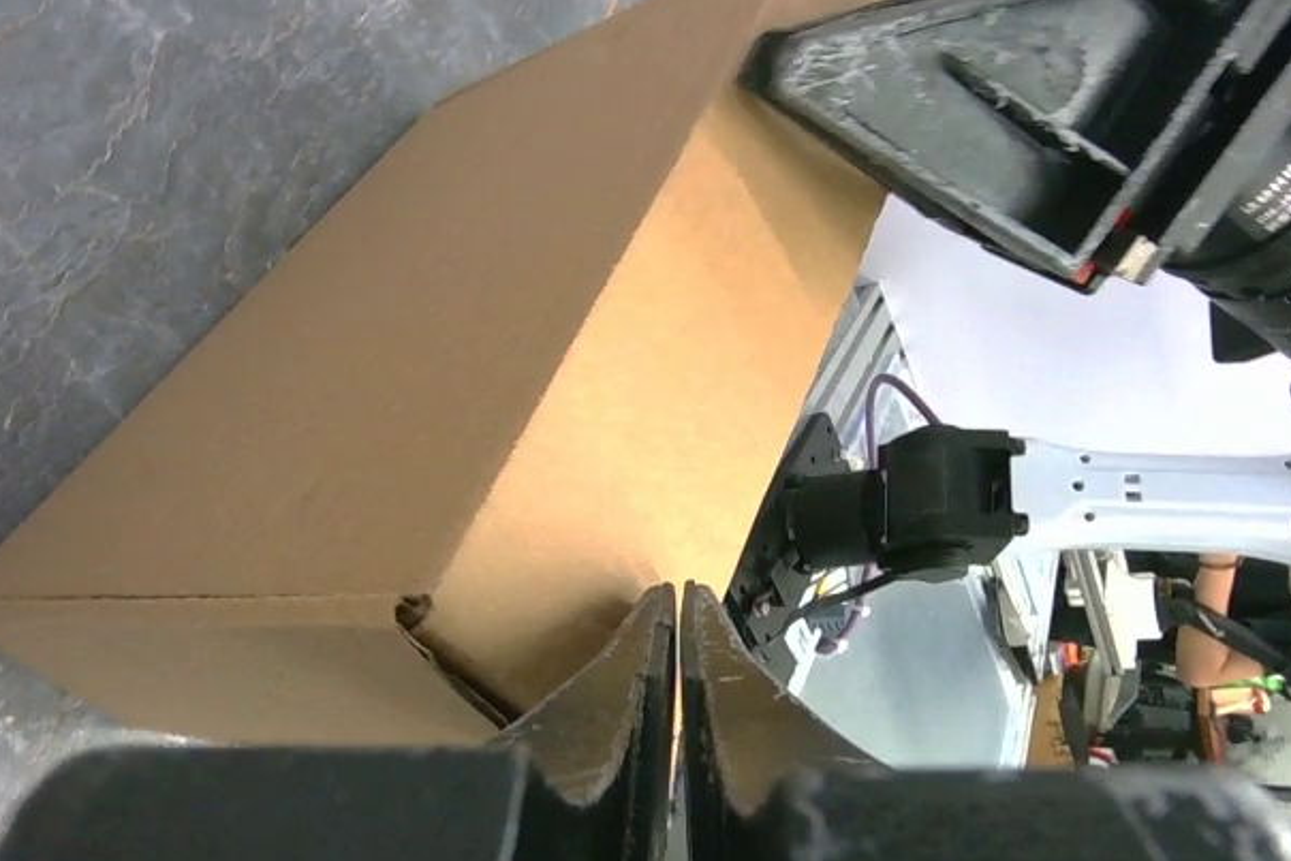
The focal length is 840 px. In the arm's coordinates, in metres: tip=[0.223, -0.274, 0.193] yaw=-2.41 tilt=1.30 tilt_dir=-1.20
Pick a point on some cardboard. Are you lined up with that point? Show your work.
Cardboard: at (501, 406)
Spot straight below the gripper: (201, 651)
Offset right in the image ≈ -0.027 m (as if seen from straight overhead; perspective puts the point's pixel right of the landing spot)
Offset up in the image ≈ 0.033 m
Image right, in the arm's axes = (cos(yaw), sin(yaw)) = (cos(-2.41), sin(-2.41)) = (-0.744, -0.668)
Image up, in the arm's axes = (-sin(yaw), cos(yaw)) = (0.668, -0.744)
Move = offset right × image right + offset up × image up = -0.027 × (-0.744, -0.668) + 0.033 × (0.668, -0.744) = (0.042, -0.007) m
Goal = tip + move = (0.223, -0.274) + (0.042, -0.007) = (0.265, -0.281) m
Distance to move = √(0.042² + (-0.007)²) = 0.043 m
Lined up (within 0.02 m)? 0.043 ≥ 0.02, so no
